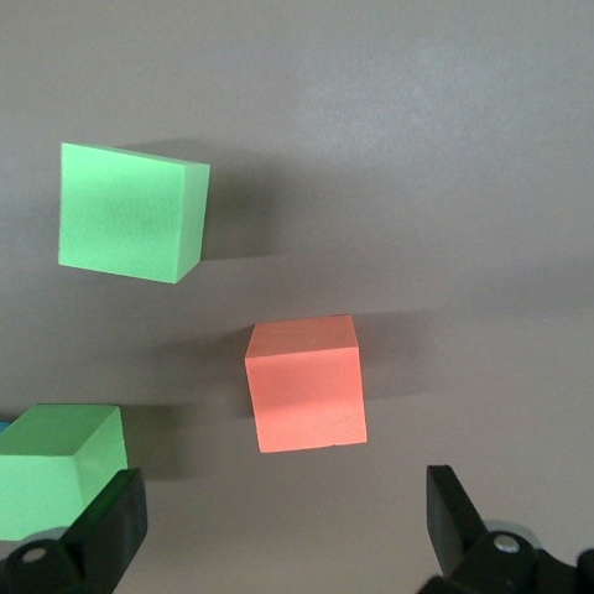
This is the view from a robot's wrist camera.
(1) Which side of the orange block seen at column 306, row 385, left or right in the camera view, faces away from the green block seen at column 133, row 214?
A: right B: left
Solution: A
(2) If the photo were cut vertically halfway between the green block seen at column 133, row 214 and the orange block seen at column 306, row 385, would the green block seen at column 133, row 214 be on the left or right piece?
A: right B: left
Solution: B
